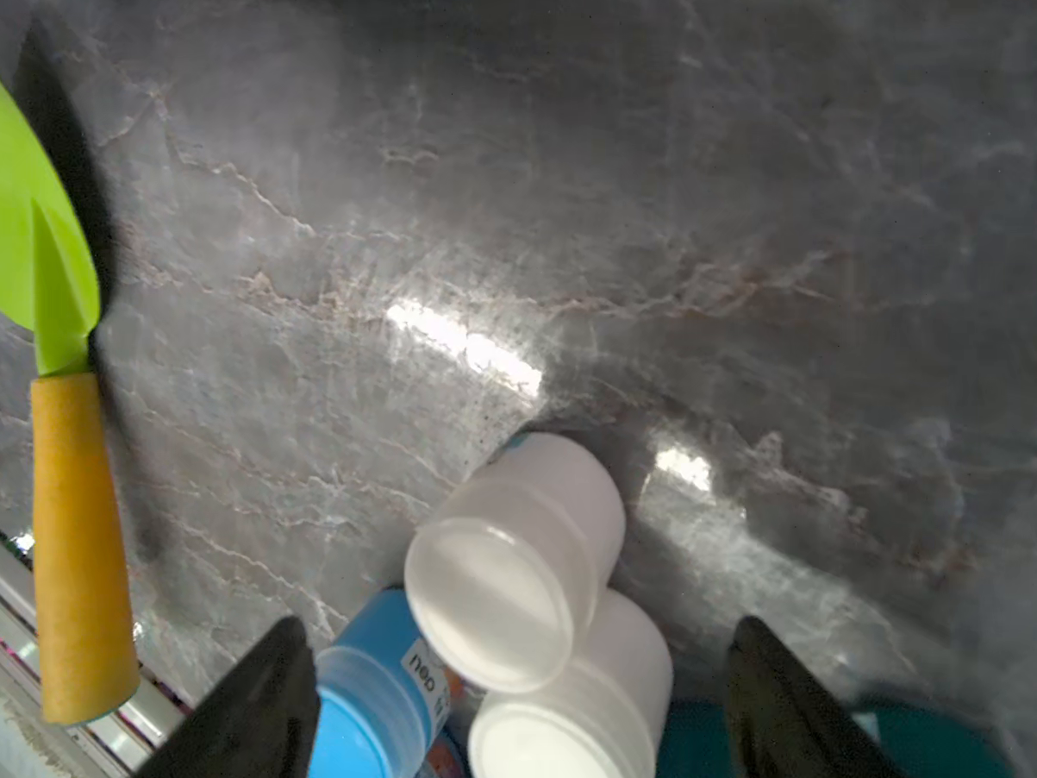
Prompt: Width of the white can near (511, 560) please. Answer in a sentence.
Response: My estimate is 3.1 cm.

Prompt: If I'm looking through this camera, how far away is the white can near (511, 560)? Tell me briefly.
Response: Estimated at 9.7 cm.

